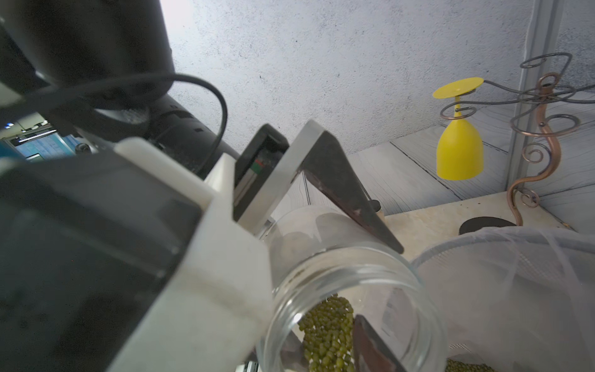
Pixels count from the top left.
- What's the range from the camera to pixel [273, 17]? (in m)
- 0.478 m
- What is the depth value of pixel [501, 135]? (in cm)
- 56.4 cm
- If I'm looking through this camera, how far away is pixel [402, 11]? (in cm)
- 46.3 cm
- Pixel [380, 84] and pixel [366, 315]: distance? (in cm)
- 51.8 cm
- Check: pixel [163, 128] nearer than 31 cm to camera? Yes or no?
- Yes
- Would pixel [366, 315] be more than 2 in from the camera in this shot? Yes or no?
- Yes
